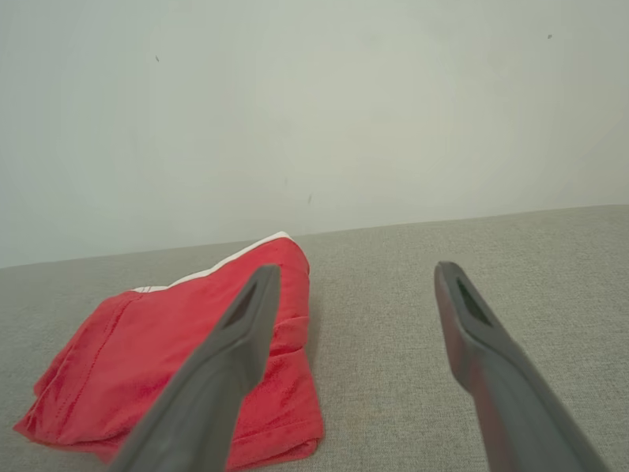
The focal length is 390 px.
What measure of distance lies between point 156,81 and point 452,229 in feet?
1.656

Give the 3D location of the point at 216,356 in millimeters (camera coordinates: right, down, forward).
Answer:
(-20, 24, 80)

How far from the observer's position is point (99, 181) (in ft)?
2.399

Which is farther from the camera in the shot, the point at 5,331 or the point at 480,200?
the point at 480,200

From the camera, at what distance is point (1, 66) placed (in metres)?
0.690

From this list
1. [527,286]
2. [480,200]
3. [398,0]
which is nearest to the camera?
[527,286]

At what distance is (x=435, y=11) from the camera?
0.537 metres

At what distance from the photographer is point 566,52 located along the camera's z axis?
51.7 cm

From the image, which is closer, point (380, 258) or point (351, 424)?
point (351, 424)

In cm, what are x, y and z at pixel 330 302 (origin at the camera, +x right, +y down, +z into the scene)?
(1.4, 5.8, 34.2)

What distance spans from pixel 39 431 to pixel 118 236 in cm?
58.7

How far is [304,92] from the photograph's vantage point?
609mm

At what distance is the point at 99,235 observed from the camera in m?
0.771

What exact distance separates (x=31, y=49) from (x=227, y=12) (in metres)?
0.326

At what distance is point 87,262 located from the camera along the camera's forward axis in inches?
22.55

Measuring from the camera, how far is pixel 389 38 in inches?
22.08

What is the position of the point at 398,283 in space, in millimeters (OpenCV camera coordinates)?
(77, 43, 348)

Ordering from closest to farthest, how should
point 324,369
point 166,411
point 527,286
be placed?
point 166,411, point 324,369, point 527,286

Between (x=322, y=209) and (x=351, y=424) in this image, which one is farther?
(x=322, y=209)

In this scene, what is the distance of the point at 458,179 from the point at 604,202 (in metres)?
0.240

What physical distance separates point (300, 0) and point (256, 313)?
58.9cm

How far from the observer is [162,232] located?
0.745 m

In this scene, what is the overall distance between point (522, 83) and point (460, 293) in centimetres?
57.2
